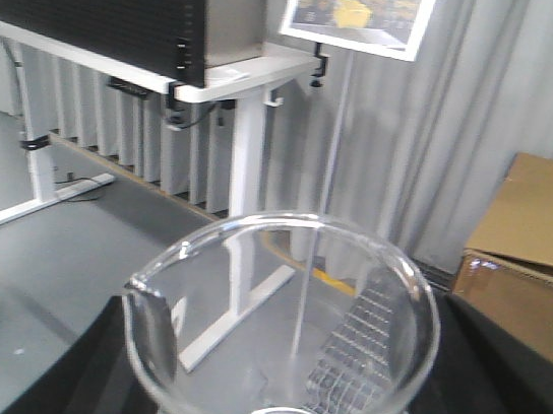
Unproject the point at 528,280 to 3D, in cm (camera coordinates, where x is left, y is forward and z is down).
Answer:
(-47.4, 95.0, 13.9)

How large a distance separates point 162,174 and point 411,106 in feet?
4.067

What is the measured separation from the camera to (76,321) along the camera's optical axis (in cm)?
163.7

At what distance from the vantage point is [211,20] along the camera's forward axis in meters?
1.096

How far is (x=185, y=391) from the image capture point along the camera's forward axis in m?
0.097

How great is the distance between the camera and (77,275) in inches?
71.94

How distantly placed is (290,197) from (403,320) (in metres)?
1.858

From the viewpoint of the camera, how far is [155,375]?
9.8cm

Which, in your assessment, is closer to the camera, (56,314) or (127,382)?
(127,382)

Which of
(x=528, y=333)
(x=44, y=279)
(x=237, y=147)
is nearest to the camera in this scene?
(x=528, y=333)

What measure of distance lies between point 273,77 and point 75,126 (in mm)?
1781

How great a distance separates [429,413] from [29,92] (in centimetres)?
216.2

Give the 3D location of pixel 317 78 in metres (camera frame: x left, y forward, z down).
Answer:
(-0.121, 1.480, -0.381)

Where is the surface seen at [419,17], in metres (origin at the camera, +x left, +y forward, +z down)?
(-0.281, 0.986, -0.374)

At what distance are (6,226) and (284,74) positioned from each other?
4.555 feet

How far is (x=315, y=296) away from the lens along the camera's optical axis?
1.488 metres

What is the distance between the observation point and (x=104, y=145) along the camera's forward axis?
260.8 centimetres

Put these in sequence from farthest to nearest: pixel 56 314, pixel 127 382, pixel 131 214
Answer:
pixel 131 214
pixel 56 314
pixel 127 382

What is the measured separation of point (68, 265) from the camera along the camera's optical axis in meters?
1.873

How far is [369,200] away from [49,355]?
3.686ft

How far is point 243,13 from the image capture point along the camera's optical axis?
1205 millimetres

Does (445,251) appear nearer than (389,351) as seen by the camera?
No

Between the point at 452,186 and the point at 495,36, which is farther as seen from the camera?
the point at 452,186
